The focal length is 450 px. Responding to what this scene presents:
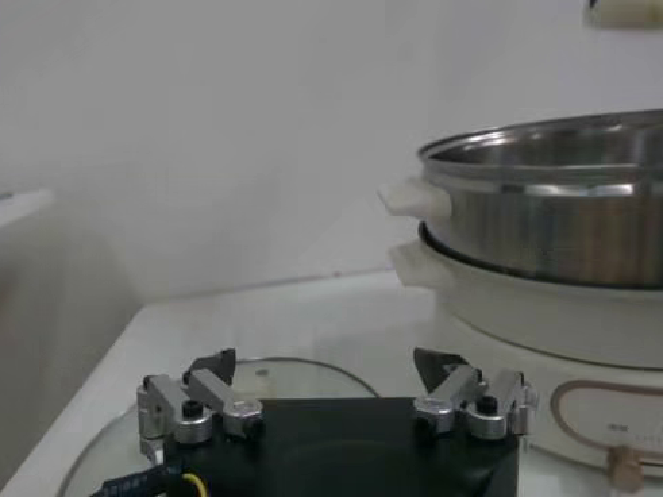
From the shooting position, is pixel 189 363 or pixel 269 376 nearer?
pixel 269 376

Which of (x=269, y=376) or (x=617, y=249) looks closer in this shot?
(x=617, y=249)

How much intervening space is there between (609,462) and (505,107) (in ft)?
1.658

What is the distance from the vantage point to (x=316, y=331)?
1.852 feet

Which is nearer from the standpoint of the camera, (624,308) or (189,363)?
(624,308)

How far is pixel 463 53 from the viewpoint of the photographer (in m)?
0.635

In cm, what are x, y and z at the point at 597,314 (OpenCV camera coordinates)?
(16.2, 4.0, 28.0)

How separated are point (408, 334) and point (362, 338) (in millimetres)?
55

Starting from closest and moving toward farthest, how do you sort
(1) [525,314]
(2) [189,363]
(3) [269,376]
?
1. (1) [525,314]
2. (3) [269,376]
3. (2) [189,363]

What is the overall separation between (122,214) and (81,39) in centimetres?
24.8

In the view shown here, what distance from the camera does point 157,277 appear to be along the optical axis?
2.305 feet

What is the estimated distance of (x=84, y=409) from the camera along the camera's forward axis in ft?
1.496

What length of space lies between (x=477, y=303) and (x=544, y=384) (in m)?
0.069

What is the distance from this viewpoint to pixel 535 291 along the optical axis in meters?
0.294

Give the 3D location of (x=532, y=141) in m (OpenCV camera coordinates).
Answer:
(0.210, -0.112, 0.479)

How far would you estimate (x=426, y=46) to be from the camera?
0.628 m

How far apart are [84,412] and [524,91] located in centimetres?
70.4

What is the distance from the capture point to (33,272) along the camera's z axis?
68.3 cm

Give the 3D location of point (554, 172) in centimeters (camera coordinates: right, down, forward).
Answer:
(12.8, -4.4, 26.4)

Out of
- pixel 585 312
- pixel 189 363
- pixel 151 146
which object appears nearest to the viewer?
pixel 585 312

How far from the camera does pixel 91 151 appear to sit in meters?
0.635

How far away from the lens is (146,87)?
0.614 meters

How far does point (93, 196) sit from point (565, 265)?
0.638 meters
